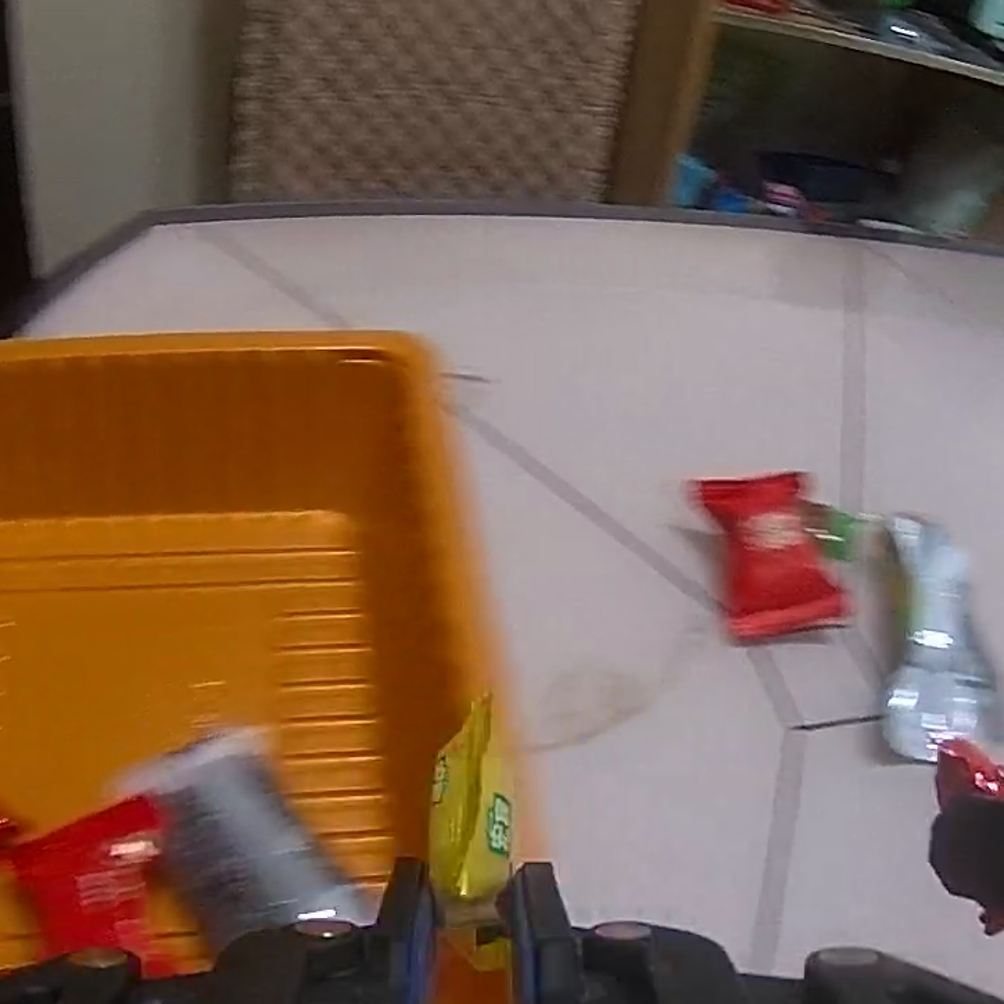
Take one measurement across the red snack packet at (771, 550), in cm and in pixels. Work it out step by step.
Real size ≈ 3.8 cm
Endpoints: (722, 564), (816, 539)
Size in pixels = √((816 - 722)² + (564 - 539)²) = 97 px
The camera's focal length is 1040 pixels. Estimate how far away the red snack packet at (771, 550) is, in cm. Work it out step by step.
Depth = focal length · real size / size in pixels = 1040 · 3.8 / 97 = 40.7 cm
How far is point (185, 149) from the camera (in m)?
1.30
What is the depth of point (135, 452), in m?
0.37
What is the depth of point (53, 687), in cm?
33.0
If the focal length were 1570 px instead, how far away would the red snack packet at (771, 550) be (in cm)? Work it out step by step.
Depth = focal length · real size / size in pixels = 1570 · 3.8 / 97 = 61.5 cm
